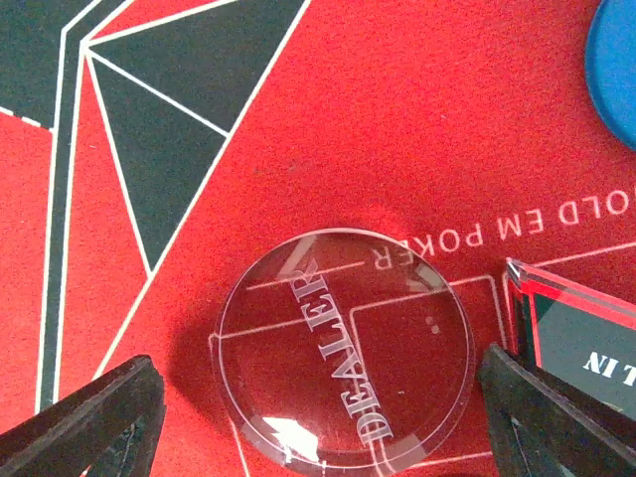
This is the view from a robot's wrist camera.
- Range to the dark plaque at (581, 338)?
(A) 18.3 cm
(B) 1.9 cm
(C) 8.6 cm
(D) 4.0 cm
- C
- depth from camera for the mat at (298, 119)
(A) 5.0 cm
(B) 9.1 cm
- B
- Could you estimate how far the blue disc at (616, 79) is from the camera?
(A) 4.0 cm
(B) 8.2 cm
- B
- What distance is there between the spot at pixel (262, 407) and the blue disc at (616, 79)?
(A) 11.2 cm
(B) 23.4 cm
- A
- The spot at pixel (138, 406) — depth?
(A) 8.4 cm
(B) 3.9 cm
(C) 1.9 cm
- A
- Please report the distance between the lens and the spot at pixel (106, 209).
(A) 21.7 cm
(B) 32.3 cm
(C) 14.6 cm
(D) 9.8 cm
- D
